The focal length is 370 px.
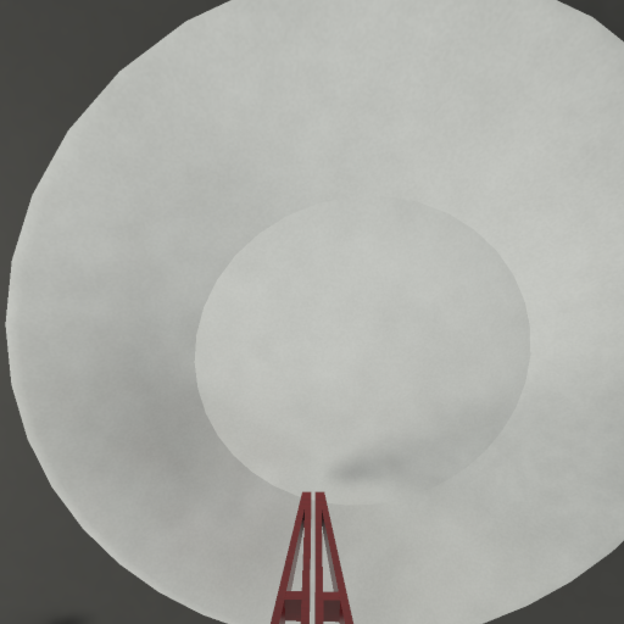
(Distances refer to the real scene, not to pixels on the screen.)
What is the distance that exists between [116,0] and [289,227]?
0.204ft

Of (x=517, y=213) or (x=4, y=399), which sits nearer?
(x=517, y=213)

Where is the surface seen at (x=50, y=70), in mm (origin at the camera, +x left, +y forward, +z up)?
(61, 88, 57)

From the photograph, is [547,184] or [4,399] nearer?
[547,184]

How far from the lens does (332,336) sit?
0.103 meters

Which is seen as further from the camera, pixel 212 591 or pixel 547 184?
pixel 212 591

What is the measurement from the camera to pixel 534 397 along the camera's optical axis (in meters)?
0.108

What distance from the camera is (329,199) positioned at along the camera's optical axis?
93 millimetres

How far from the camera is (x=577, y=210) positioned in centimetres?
8.6

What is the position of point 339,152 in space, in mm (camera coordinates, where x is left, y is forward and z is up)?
(-6, 86, 37)

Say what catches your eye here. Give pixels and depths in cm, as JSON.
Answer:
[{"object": "plate", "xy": [351, 302], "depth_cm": 10.0}]

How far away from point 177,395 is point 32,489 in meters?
0.067

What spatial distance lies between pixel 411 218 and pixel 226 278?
5.1cm

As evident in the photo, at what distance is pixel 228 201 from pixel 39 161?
5.0cm

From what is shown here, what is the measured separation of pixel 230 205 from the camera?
89mm

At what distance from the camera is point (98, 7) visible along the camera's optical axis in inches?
3.33

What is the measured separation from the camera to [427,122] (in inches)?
3.20

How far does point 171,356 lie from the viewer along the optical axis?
0.101m
